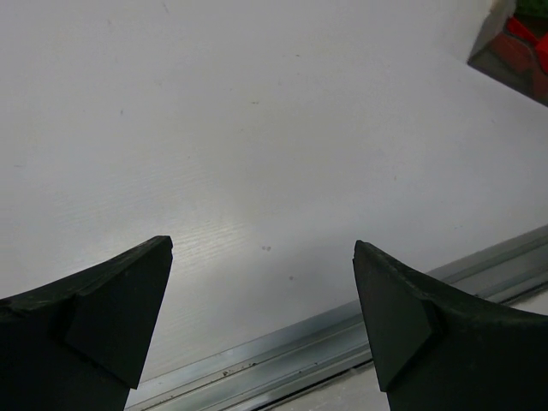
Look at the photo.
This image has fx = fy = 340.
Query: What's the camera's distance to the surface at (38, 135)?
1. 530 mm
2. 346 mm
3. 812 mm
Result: 2.
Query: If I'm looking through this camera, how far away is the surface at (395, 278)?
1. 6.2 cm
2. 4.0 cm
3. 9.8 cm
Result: 3.
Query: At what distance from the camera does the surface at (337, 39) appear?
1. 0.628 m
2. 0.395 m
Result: 2.
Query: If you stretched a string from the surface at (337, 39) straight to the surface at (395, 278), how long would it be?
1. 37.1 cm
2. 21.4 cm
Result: 1.
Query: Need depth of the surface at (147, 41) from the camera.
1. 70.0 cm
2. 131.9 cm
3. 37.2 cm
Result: 3.
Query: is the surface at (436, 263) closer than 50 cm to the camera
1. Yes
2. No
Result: 1.
